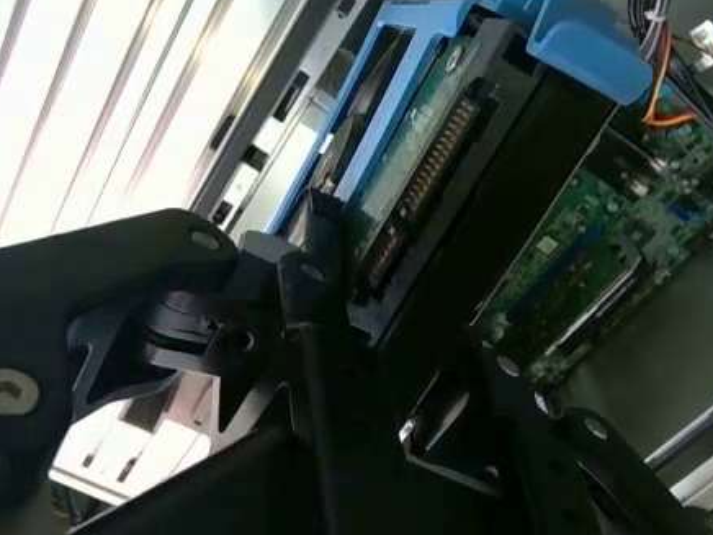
* **direct distance the spot at (x=134, y=223)–the spot at (x=596, y=175) (centimetres):** 44.3
* **direct distance the spot at (x=470, y=404)–the spot at (x=339, y=58) (centimetres):** 23.8
* **direct distance the spot at (x=257, y=310)–the spot at (x=401, y=481) (centimetres):** 4.8
* **the spot at (x=596, y=175) camera depth (centimetres):** 48.9
* **the spot at (x=257, y=310) depth estimate (centimetres):** 11.4
